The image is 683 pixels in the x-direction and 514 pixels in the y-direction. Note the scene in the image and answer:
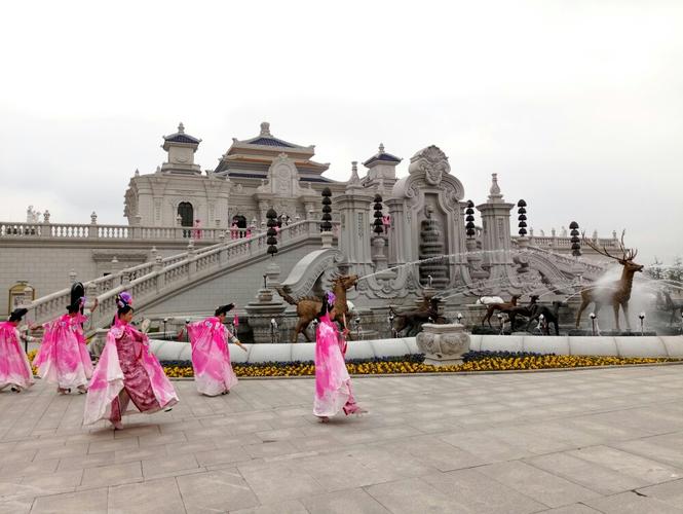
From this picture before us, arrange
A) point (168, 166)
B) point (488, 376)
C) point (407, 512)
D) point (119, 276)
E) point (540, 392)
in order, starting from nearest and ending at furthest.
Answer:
point (407, 512)
point (540, 392)
point (488, 376)
point (119, 276)
point (168, 166)

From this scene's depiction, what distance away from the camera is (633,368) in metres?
11.3

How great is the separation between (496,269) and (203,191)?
2588cm

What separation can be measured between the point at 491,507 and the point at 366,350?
882 centimetres

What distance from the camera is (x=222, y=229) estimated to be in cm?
3192

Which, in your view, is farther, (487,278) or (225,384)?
(487,278)

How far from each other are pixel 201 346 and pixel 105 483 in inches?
199

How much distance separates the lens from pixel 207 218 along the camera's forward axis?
41.2 meters

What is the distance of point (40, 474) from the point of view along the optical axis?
5.31 meters

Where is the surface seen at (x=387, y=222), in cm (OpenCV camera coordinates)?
(278, -207, 2997)

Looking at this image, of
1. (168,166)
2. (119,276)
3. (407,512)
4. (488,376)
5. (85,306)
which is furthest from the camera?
(168,166)

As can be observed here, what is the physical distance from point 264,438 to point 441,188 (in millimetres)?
20948

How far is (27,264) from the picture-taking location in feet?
89.6

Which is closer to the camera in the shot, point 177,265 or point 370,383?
point 370,383

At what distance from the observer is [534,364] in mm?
11602

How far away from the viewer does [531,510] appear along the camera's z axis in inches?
163

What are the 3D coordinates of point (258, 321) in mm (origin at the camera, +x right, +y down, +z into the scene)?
(-3030, 2338, 18125)

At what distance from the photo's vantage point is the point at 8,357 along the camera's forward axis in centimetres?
1074

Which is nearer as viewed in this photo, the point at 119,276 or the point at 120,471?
the point at 120,471

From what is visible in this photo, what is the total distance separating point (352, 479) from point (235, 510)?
1216 millimetres

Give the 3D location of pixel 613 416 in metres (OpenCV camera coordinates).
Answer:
(3.90, 2.29, 7.13)

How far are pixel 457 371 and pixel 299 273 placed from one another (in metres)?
11.1

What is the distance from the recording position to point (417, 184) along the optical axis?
2492cm
